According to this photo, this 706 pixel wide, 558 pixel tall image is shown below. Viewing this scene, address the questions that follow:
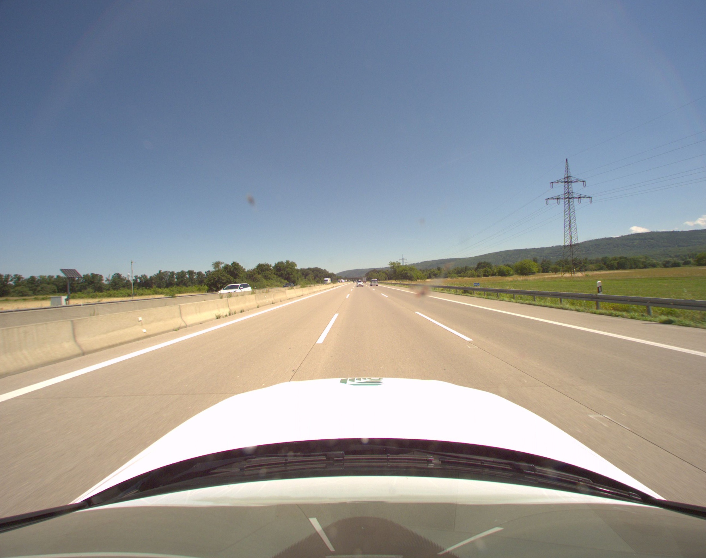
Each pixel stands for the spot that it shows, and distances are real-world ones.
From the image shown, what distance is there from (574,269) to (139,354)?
319 ft

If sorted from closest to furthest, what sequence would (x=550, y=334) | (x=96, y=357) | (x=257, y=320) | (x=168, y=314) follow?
1. (x=96, y=357)
2. (x=550, y=334)
3. (x=168, y=314)
4. (x=257, y=320)

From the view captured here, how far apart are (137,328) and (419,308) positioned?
1149 cm

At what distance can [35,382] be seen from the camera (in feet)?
14.0

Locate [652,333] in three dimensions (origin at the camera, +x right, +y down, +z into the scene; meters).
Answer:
(7.70, 1.44, 6.91)

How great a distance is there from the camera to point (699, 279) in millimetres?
41557

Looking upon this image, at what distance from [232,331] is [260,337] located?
65.7 inches

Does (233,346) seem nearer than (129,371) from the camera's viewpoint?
No

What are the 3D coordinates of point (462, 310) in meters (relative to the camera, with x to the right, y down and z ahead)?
(4.99, 1.55, 12.62)

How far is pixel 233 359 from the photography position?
209 inches

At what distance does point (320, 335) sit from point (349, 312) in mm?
5354

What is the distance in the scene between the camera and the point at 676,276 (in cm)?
4715

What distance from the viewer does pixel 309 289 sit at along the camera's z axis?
34.8 metres

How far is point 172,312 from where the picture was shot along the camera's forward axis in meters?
9.00

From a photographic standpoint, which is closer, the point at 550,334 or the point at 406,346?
the point at 406,346

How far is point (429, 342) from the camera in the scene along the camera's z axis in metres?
6.37

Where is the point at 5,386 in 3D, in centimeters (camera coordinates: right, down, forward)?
(-553, 169, 414)

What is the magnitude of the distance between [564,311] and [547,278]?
6729 cm

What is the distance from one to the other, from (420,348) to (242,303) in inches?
459

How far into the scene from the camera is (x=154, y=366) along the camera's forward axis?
5.00 meters

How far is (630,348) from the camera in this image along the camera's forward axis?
5.46 m

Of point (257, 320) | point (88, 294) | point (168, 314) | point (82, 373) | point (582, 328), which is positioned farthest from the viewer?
point (88, 294)
